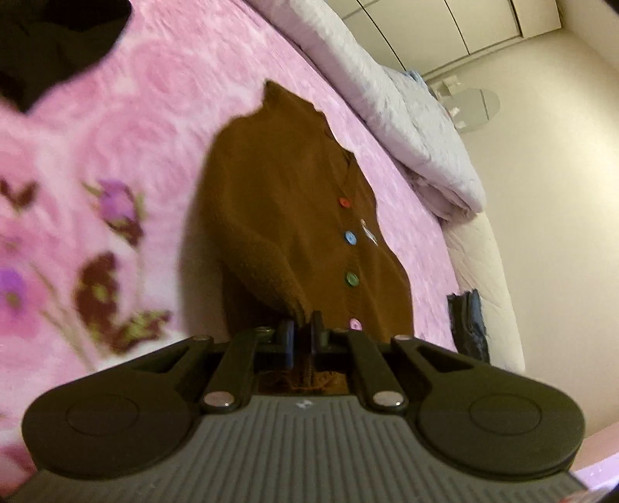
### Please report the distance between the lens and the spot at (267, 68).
435 millimetres

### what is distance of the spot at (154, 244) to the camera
173 millimetres

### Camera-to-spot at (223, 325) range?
194 millimetres

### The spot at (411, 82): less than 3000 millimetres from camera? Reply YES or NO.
YES

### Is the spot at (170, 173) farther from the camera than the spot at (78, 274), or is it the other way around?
the spot at (170, 173)

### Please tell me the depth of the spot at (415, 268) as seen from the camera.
737 millimetres

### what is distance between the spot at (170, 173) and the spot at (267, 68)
350 millimetres

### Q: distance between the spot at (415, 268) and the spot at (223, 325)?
648 millimetres

